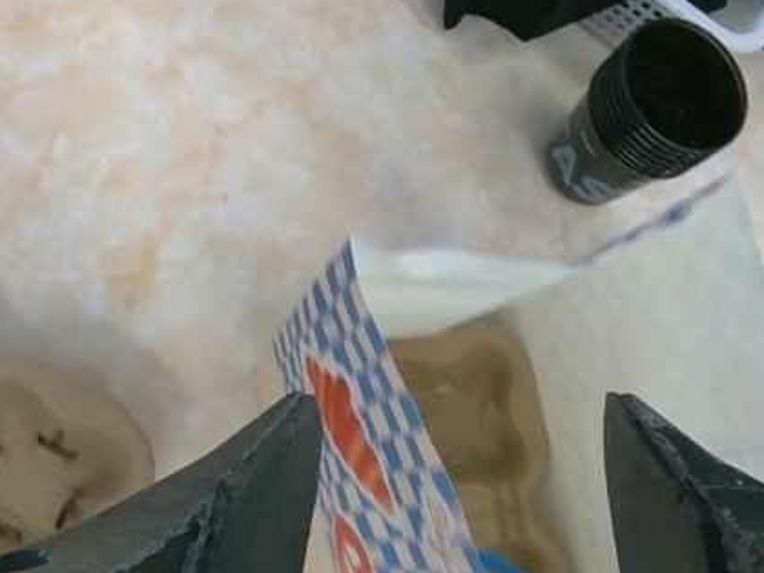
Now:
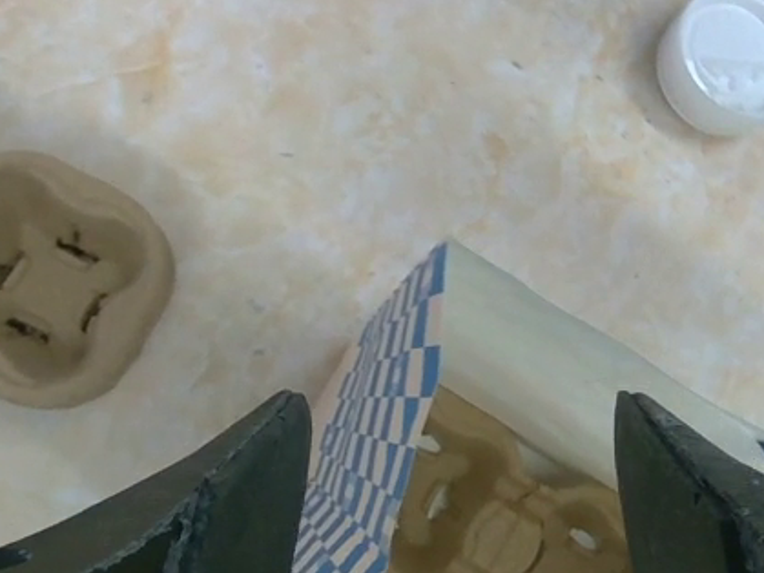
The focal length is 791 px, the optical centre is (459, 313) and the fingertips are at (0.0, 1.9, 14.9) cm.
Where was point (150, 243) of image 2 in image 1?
[129, 442]
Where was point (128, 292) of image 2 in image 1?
[104, 489]
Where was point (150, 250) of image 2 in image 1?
[129, 448]
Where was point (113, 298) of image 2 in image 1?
[89, 496]
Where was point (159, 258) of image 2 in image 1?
[137, 455]
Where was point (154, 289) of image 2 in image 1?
[130, 483]
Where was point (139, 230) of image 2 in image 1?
[119, 433]
